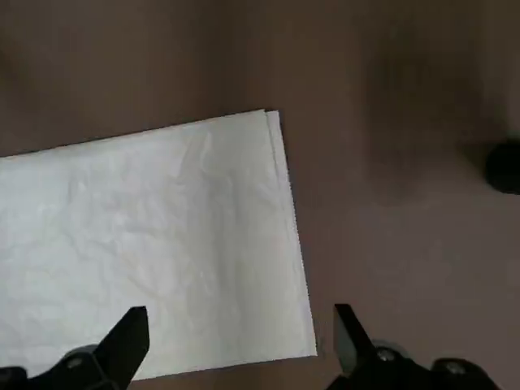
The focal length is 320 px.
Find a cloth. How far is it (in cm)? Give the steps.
Position in the image: (171, 219)
Opposite edges: (126, 136), (160, 375)
Apparent size = sqrt((160 - 126)**2 + (375 - 136)**2) = 241 px
Real size ~ 44.9 cm
Distance = focal length * real size / apparent size = 320 * 44.9 / 241 = 59.6 cm
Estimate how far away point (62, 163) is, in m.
0.551
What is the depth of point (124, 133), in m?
0.568
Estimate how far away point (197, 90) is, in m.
0.556
